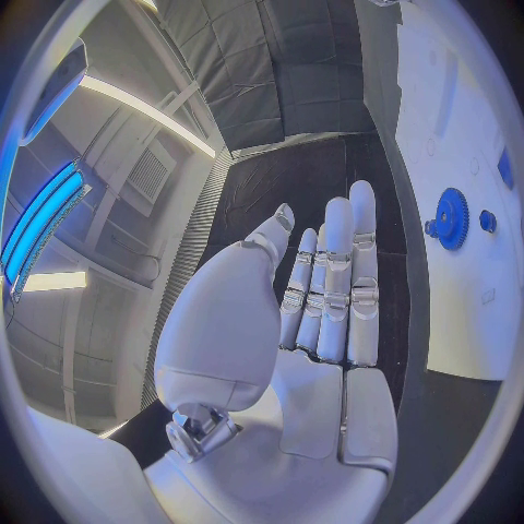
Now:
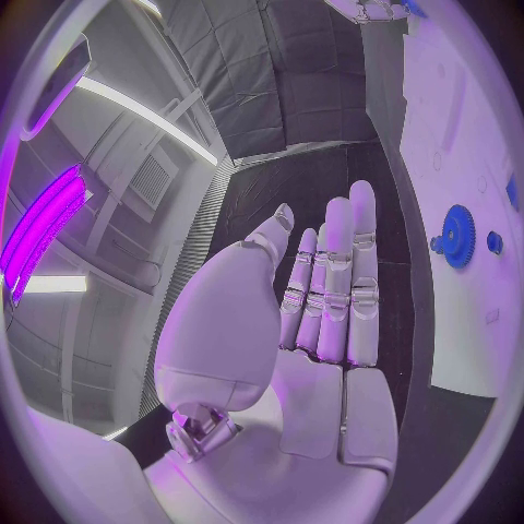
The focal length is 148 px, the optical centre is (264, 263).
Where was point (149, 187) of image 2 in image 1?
[146, 181]
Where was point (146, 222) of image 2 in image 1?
[145, 216]
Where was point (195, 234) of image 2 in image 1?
[194, 226]
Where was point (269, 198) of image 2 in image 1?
[267, 189]
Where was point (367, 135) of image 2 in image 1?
[365, 127]
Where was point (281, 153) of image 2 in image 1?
[278, 144]
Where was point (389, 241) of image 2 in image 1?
[386, 232]
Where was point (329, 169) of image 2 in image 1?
[327, 160]
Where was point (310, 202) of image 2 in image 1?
[308, 193]
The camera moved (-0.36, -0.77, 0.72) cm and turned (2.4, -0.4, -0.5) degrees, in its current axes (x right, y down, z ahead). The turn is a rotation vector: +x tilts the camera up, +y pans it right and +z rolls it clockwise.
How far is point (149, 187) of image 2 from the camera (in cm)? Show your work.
Same point in image 1: (146, 181)
Lens distortion: too large to triangulate
Depth by eye ≈ 130.2 cm
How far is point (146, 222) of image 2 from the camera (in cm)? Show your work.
Same point in image 1: (145, 216)
Lens distortion: too large to triangulate
Depth by eye ≈ 136.6 cm
